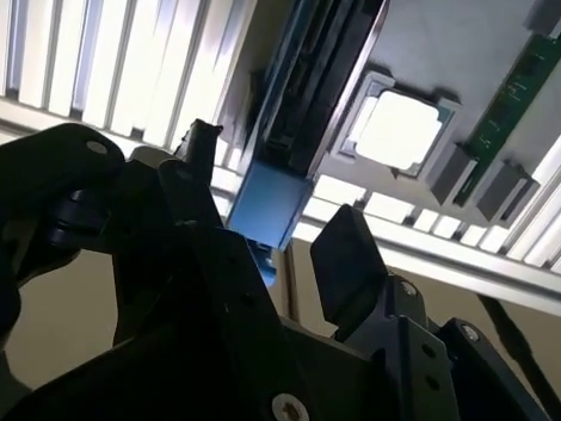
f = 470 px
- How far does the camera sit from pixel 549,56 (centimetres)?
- Roughly 26.2cm.
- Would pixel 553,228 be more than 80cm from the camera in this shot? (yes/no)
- no
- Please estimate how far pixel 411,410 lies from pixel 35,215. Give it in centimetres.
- Around 7.3cm, point to point.
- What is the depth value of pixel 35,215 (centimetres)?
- It's roughly 8.3cm from the lens.
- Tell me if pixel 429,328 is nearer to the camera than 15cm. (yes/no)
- yes
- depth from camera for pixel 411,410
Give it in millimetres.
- Depth: 77mm.
